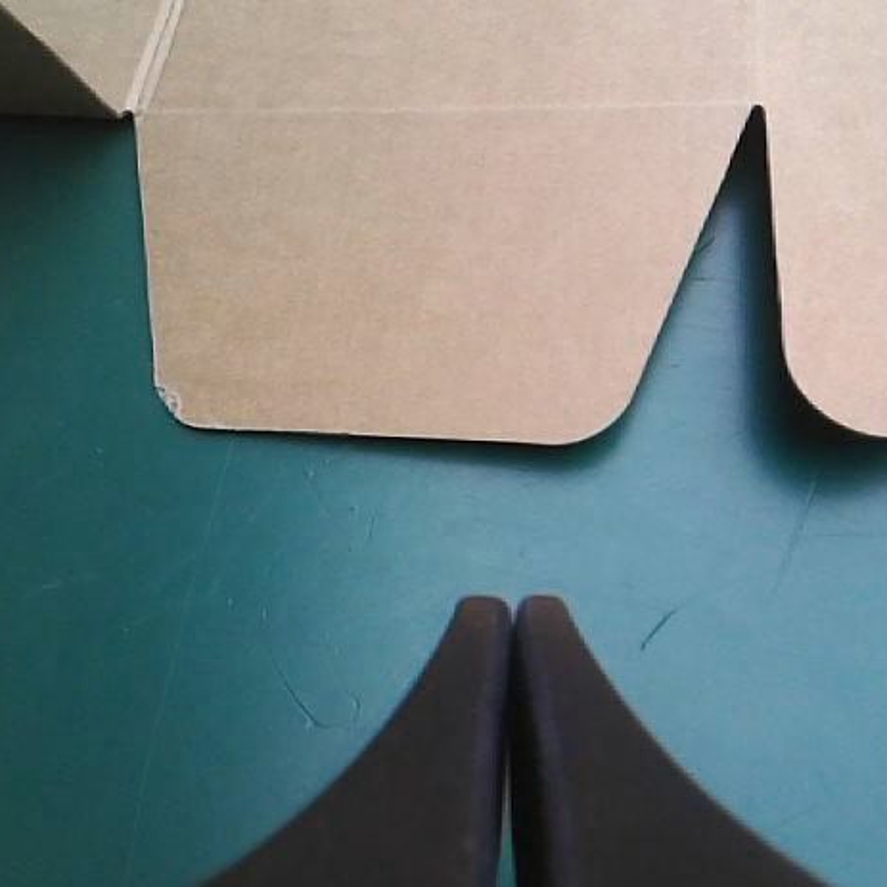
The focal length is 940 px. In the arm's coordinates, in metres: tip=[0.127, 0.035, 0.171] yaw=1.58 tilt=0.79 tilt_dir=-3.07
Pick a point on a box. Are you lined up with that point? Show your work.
Box: pixel (409, 269)
Where the gripper would land if lowered straight down: (528, 741)
Offset right in the picture ≈ -0.033 m
Offset up in the picture ≈ 0.121 m
Picture right, in the arm's axes = (cos(yaw), sin(yaw)) = (cos(1.58), sin(1.58)) = (-0.009, 1.000)
Picture up, in the arm's axes = (-sin(yaw), cos(yaw)) = (-1.000, -0.009)
Move = offset right × picture right + offset up × picture up = -0.033 × (-0.009, 1.000) + 0.121 × (-1.000, -0.009) = (-0.121, -0.034) m
Target = tip + move = (0.127, 0.035) + (-0.121, -0.034) = (0.006, 0.001) m
Distance to move = √((-0.121)² + (-0.034)²) = 0.126 m
Lined up (within 0.02 m)? 0.126 ≥ 0.02, so no
